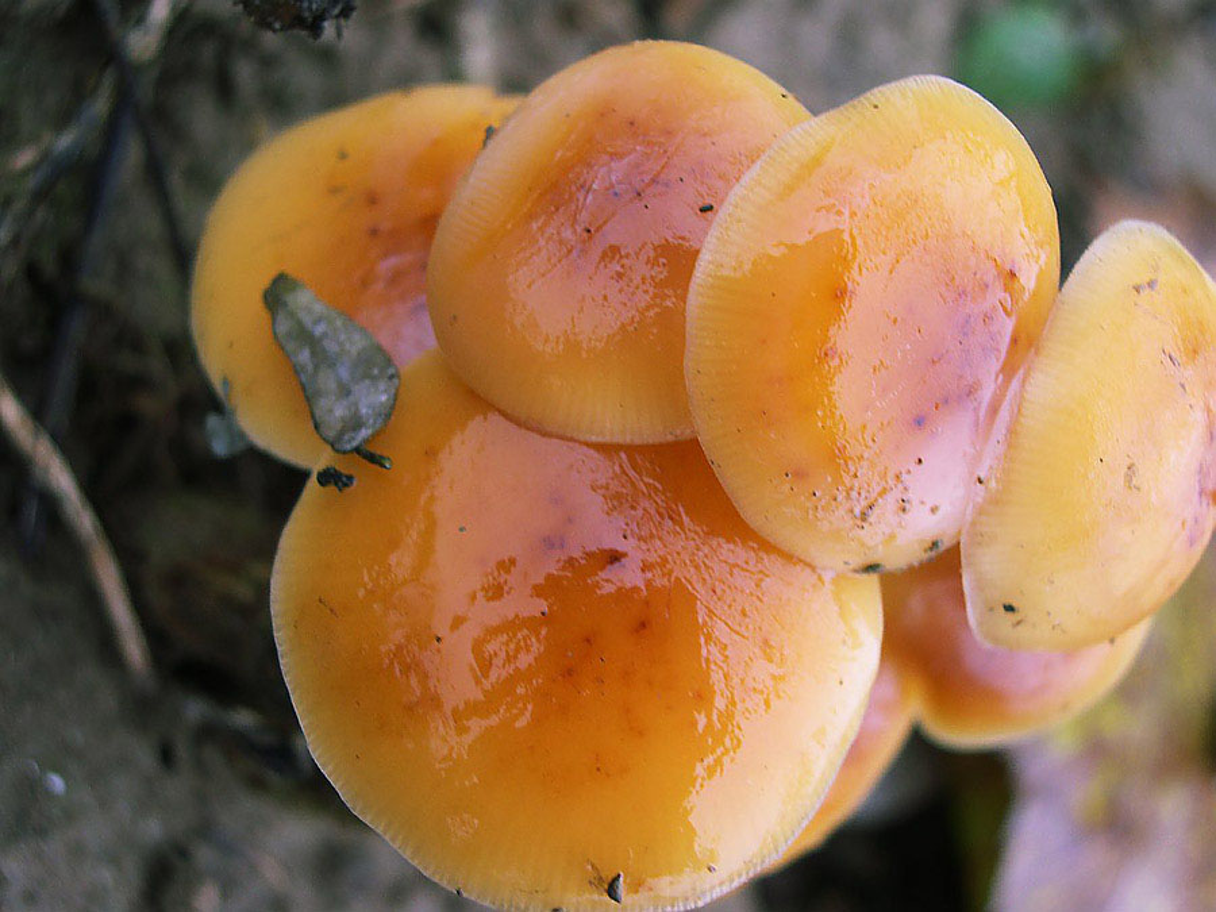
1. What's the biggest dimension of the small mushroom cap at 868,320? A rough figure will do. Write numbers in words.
Three centimetres
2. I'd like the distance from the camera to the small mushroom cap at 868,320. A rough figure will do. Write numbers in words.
Eight centimetres
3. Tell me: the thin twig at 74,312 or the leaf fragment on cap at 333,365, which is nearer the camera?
The leaf fragment on cap
